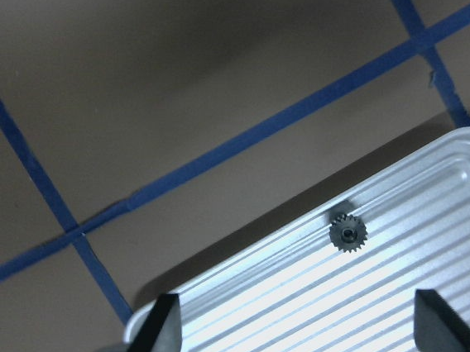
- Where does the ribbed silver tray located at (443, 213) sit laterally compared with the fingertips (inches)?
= right by 3.6
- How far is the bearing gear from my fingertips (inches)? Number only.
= 2.8
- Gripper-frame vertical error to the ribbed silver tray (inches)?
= up by 0.8
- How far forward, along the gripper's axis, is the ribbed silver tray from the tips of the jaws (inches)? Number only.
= 2.7
